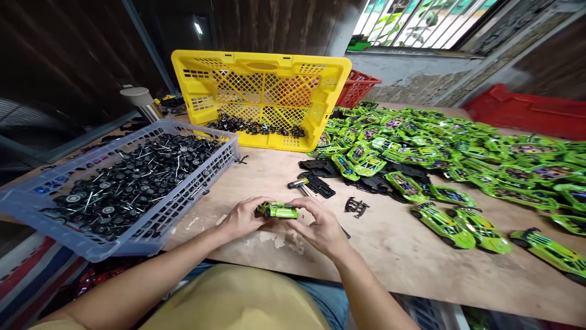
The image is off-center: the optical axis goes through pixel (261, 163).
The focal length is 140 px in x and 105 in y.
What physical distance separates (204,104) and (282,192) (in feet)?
1.728

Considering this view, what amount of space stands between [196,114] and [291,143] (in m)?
0.389

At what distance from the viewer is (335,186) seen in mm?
447

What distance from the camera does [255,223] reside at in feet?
0.912

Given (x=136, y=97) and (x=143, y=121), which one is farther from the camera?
(x=143, y=121)

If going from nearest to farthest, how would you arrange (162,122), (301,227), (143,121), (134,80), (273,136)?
(301,227) → (162,122) → (273,136) → (143,121) → (134,80)

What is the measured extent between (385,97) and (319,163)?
2085 millimetres

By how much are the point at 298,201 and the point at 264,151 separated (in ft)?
1.131

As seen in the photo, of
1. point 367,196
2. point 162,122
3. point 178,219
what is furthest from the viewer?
point 162,122

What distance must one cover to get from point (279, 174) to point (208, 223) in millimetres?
269

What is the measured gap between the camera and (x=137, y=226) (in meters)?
0.237

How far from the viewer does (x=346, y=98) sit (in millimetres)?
780

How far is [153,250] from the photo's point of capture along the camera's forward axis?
297 mm

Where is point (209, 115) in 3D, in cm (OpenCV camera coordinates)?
(-21.4, -25.8, 58.2)

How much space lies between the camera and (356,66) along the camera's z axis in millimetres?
1578

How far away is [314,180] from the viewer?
460 millimetres

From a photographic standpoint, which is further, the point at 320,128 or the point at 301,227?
the point at 320,128

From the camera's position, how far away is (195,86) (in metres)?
0.461

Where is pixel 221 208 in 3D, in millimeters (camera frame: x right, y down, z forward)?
(-109, 166, 384)

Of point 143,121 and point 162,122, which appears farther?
point 143,121

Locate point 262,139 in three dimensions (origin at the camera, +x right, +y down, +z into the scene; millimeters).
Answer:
(5, -135, 628)

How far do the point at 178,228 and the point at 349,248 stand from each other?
14.33 inches

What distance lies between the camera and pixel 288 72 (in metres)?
0.493
